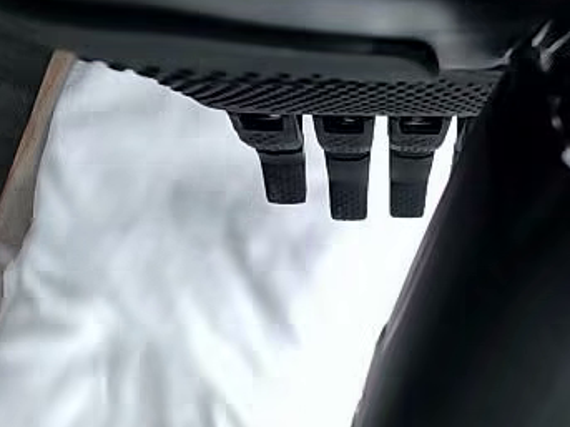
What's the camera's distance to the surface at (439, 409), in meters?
0.064m.
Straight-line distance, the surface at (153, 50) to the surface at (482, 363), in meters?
0.056m.
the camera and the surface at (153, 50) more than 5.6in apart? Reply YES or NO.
NO.
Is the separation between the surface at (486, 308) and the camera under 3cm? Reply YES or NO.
NO.
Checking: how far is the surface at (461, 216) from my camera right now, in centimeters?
6.1cm.
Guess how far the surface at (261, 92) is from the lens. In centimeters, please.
8.5cm.
